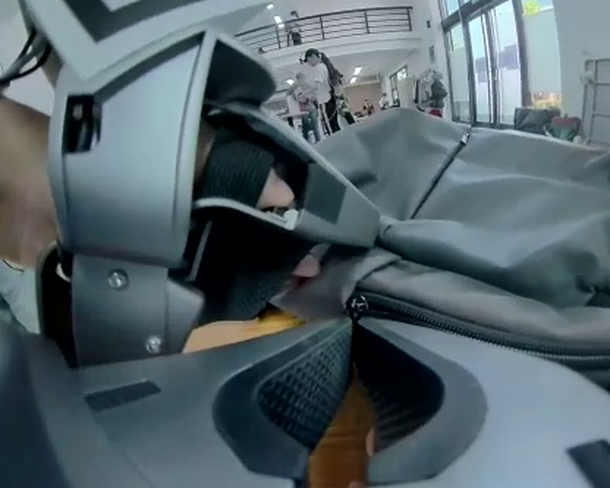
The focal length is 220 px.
What depth does the camera see the spot at pixel x=434, y=25 at?
Roughly 272.8 cm
What depth does the camera see the spot at pixel x=373, y=126 at?
Roughly 24.5 cm
What depth does the camera see the spot at pixel x=417, y=296 at?
Roughly 11.0 cm
What depth does the camera see the spot at pixel x=459, y=72 at?
Roughly 288.3 cm
What depth does the camera see the spot at pixel x=535, y=78 at?
Roughly 143.1 cm
What depth does the camera see the spot at pixel x=238, y=170 at?
Roughly 9.3 cm
Checking: how far is the spot at pixel x=434, y=25 from the spot at pixel x=238, y=170?
Roughly 579.7 cm
Distance of the spot at pixel x=427, y=170 from the lens?
Roughly 19.8 cm
